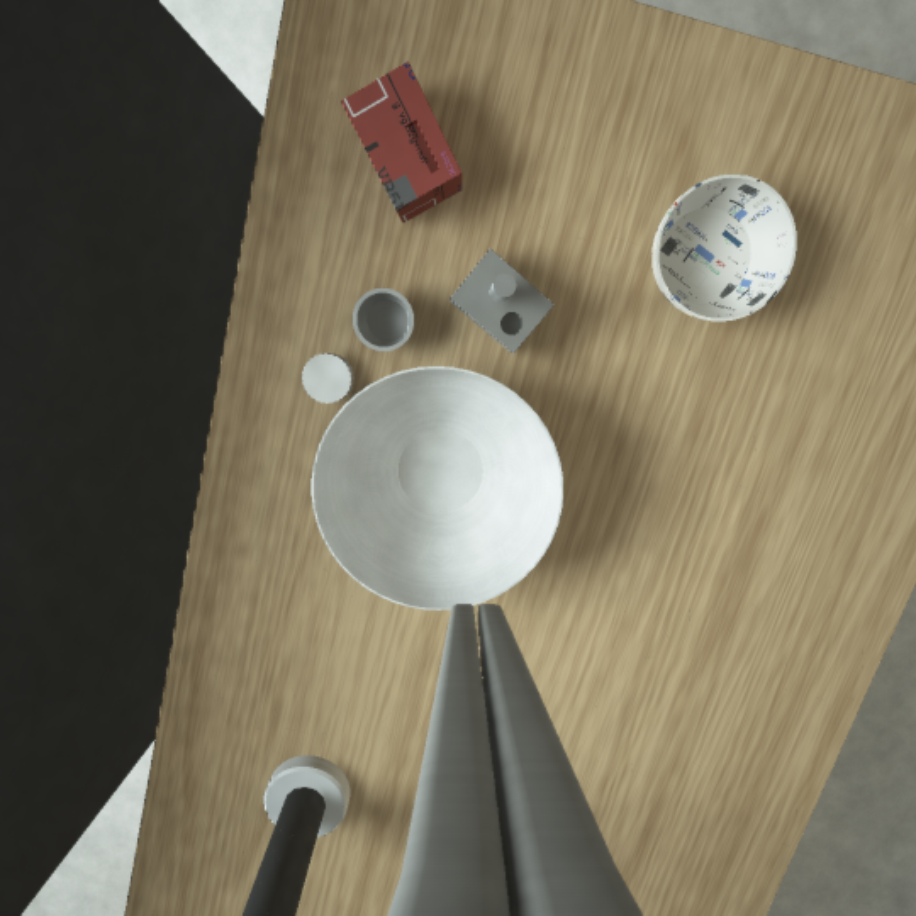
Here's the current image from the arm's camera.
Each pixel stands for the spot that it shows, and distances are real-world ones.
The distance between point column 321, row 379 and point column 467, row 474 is 16.4 cm.
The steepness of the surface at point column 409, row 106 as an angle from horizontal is 0 deg.
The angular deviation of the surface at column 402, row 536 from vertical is 50 deg.
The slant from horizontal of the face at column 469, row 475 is 0 deg.
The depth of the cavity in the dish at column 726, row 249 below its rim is 4.3 cm.
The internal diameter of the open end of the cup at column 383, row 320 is 4.6 cm.
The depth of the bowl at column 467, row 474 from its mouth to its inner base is 8.2 cm.
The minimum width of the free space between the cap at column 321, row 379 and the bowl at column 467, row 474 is 3.6 cm.
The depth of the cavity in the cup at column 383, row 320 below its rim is 3.1 cm.
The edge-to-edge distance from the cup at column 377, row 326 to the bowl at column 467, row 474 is 3.1 cm.
